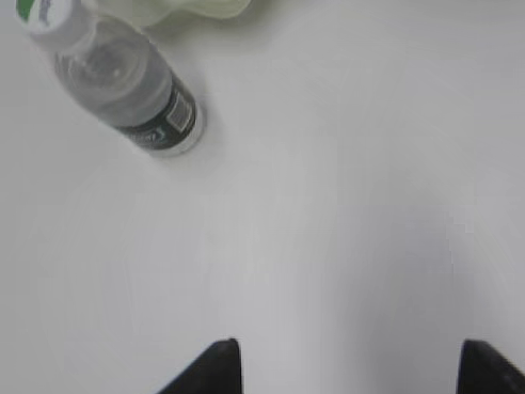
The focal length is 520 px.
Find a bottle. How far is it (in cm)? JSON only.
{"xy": [108, 66], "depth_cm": 30.0}
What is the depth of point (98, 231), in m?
0.411
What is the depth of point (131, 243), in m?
0.409
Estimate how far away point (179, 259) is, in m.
0.407
